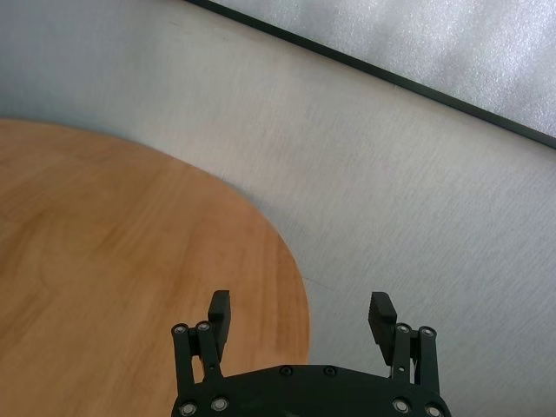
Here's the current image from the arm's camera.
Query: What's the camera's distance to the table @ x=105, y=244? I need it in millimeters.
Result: It's about 361 millimeters away.
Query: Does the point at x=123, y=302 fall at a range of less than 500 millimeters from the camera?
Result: Yes
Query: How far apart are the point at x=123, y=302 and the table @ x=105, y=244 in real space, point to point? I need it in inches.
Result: approx 3.3 inches
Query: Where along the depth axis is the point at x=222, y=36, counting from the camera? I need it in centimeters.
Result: The point at x=222, y=36 sits about 49.7 centimeters away.
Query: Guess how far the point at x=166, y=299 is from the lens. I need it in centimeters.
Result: 32.7 centimeters.
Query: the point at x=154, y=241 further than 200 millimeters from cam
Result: Yes
